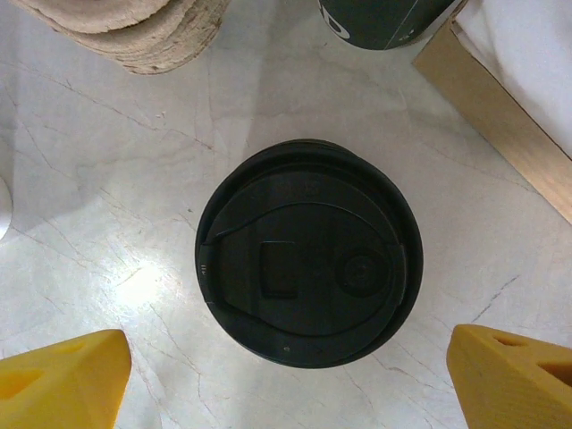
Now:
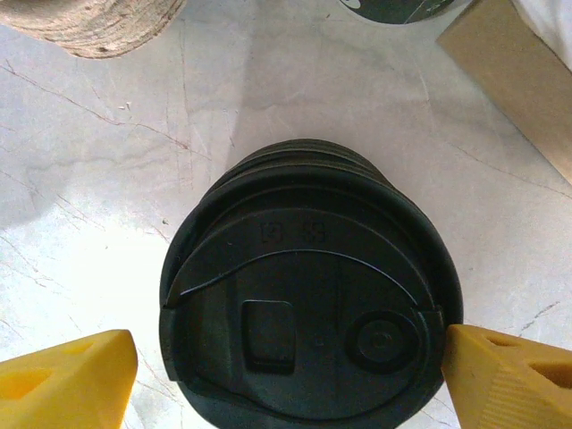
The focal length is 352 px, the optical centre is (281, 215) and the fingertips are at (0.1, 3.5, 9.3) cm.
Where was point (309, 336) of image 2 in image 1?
[309, 268]
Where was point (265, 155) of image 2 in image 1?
[276, 146]
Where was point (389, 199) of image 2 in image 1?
[366, 171]
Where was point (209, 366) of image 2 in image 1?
[233, 295]
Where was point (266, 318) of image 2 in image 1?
[277, 257]
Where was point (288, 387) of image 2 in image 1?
[293, 310]
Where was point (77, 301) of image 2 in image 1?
[111, 279]
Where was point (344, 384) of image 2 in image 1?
[335, 306]
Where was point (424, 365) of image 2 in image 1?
[392, 287]
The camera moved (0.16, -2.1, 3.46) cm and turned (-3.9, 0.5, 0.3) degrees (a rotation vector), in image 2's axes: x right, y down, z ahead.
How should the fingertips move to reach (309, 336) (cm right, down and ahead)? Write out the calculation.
Same point in image 1: (309, 268)
Lens distortion: small
Without the rotation = (309, 268) rotated by (3.9, -0.5, -0.3) degrees = (306, 244)
Shift in y = 244 - 336 = -92 px
Pixels from centre = 244 - 215 = 29 px
Depth = (focal length * move down - pixels from centre * move ahead) / shift = (352 * (-2.1) - 29 * 3.46) / (-92) = (-739.2 - 100.34) / (-92) = -839.54 / (-92) = 9.1 cm
Right of the camera = (x - centre x) * depth / focal length = (309 - 281) * 9.1 / 352 = 0.7 cm
Down from the camera = (y - centre y) * depth / focal length = (336 - 215) * 9.1 / 352 = 3.1 cm
Offset = (right, down, depth) - fingertips = (0.7, 3.1, 9.1) - (0.1, 3.5, 9.3) = (0.6, -0.4, -0.2) cm
Between the fingers? yes
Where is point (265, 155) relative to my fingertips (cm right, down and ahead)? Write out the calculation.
Same point in image 1: (276, 146)
Lens distortion: small
Without the rotation = (276, 146) rotated by (3.9, -0.5, -0.3) degrees = (272, 121)
Shift in y = 121 - 155 = -34 px
Pixels from centre = 121 - 215 = -94 px
Depth = (focal length * move down - pixels from centre * move ahead) / shift = (352 * (-2.1) - (-94) * 3.46) / (-34) = (-739.2 - (-325.24)) / (-34) = -413.96 / (-34) = 12.2 cm
Right of the camera = (x - centre x) * depth / focal length = (265 - 281) * 12.2 / 352 = -0.6 cm
Down from the camera = (y - centre y) * depth / focal length = (155 - 215) * 12.2 / 352 = -2.1 cm
Offset = (right, down, depth) - fingertips = (-0.6, -2.1, 12.2) - (0.1, 3.5, 9.3) = (-0.7, -5.6, 2.9) cm
Between the fingers? no
